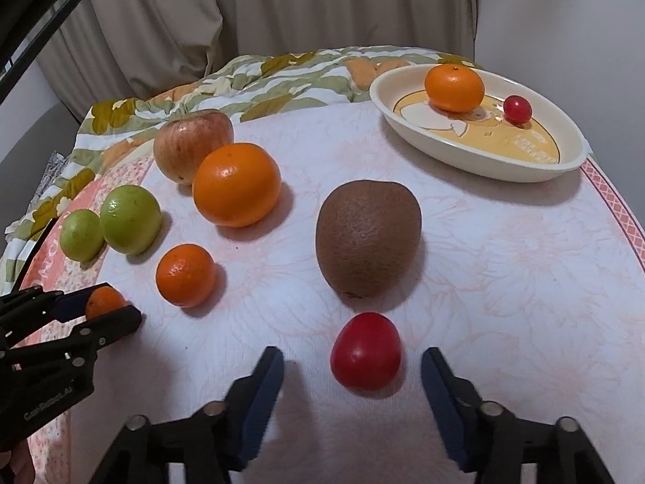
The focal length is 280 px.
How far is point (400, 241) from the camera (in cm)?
12.3
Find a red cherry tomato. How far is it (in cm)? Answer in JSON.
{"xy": [365, 352], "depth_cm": 10.9}
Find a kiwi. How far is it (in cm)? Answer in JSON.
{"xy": [369, 239], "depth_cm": 12.1}
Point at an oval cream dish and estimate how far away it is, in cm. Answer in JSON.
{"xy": [482, 163], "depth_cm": 15.3}
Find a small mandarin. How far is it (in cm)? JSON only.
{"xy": [186, 275], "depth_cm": 13.1}
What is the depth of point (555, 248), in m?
0.149
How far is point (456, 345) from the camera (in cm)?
12.8
